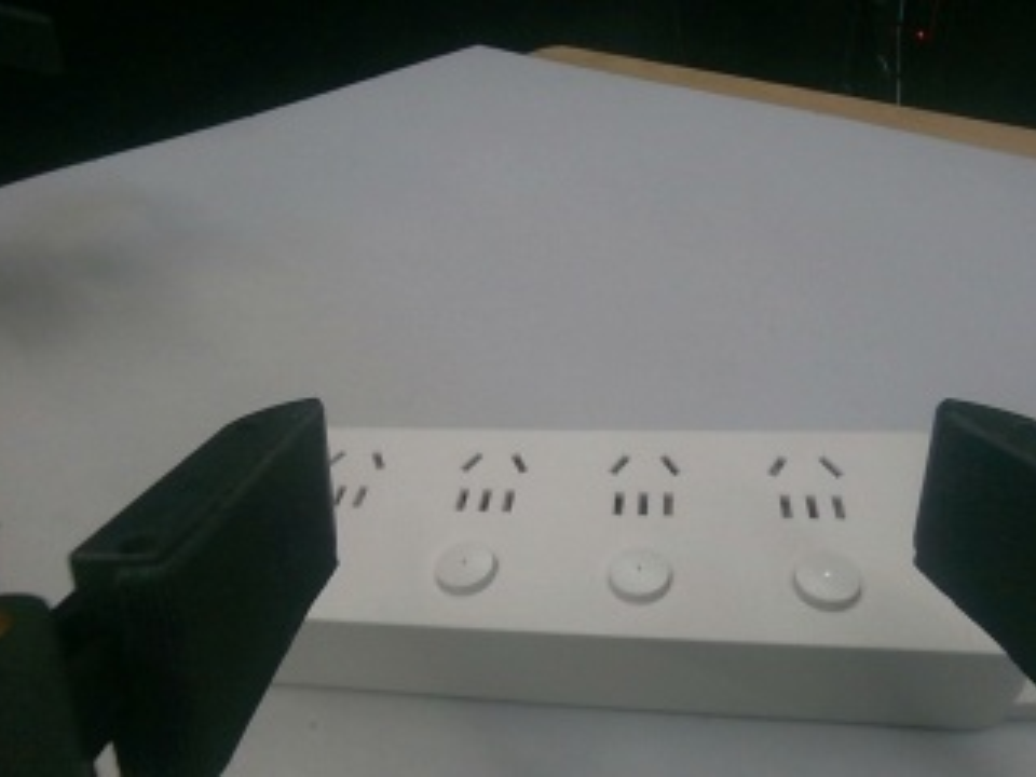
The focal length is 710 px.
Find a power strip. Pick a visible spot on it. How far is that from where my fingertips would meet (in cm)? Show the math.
Where the fingertips would meet: pixel (601, 429), depth ≈ 11.2 cm
Power strip: pixel (639, 571), depth ≈ 16.4 cm
Ahead = object depth - fingertip depth = 16.4 - 11.2 = 5.2 cm
Right of the fingertips ≈ 1.3 cm
Down from the fingertips ≈ 3.6 cm
Straight-line distance = √(ahead² + right² + down²) = √(5.2² + 1.3² + 3.6²) = 6.5 cm
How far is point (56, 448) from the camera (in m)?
0.275
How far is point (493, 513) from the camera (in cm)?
18.6
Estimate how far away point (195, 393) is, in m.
0.295
